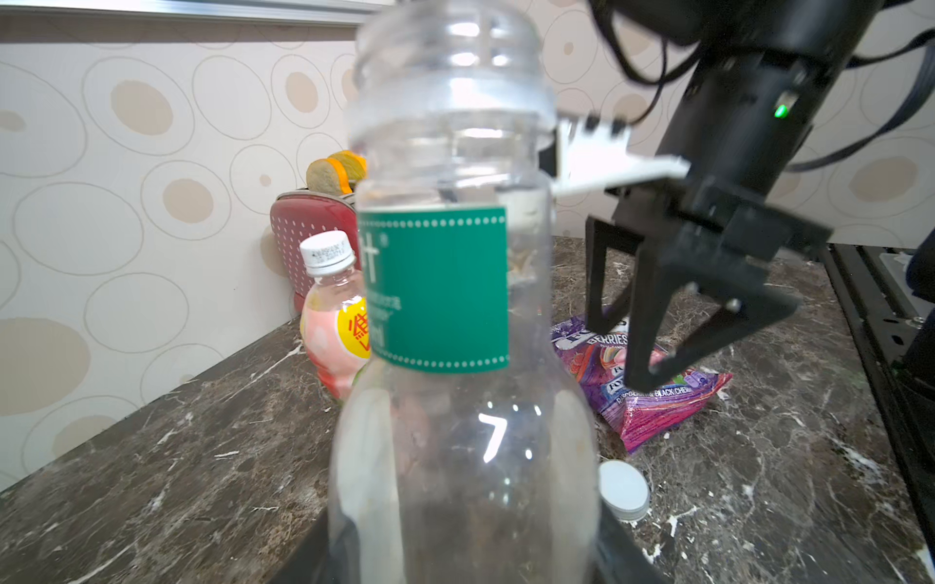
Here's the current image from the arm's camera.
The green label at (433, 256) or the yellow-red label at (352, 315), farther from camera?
the yellow-red label
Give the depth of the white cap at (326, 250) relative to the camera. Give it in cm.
~20.4 cm
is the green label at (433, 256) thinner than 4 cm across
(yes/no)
yes
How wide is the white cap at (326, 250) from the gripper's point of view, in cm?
~3.0 cm
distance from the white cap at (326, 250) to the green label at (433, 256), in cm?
~16.9 cm
